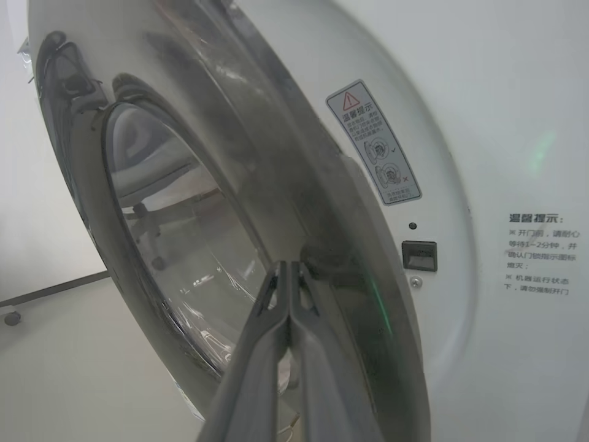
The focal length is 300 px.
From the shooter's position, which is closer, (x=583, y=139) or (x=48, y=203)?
(x=583, y=139)

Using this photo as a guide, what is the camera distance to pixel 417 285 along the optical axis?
0.635ft

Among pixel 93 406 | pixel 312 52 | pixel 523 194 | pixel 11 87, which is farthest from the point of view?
pixel 11 87

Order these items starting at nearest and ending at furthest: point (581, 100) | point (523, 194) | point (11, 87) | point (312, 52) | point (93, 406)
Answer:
point (581, 100)
point (523, 194)
point (312, 52)
point (93, 406)
point (11, 87)

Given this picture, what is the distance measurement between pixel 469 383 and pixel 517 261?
0.09 m

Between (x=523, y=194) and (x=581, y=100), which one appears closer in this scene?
(x=581, y=100)

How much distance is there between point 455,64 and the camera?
0.445 feet

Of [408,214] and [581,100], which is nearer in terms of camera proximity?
[581,100]

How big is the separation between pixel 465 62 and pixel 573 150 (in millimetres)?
58

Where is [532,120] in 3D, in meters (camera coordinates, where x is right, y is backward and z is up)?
(0.101, -0.129, 0.043)

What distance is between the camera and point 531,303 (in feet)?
0.52

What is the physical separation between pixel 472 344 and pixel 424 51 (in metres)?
0.17

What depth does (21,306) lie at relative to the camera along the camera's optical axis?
132.9 cm

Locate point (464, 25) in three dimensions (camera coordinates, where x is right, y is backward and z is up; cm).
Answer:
(7.3, -12.9, 8.4)

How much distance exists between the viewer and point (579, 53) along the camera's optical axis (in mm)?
114

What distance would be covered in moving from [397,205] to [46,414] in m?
0.98

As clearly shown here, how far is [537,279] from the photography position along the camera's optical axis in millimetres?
152

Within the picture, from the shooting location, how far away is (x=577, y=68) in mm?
116

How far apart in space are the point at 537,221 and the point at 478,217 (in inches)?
0.94

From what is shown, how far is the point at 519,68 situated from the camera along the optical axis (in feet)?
0.41

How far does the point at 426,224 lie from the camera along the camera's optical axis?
6.90 inches

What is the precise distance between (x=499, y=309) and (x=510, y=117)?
0.330 ft

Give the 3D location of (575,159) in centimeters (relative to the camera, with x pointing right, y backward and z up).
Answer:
(11.7, -12.7, 2.6)
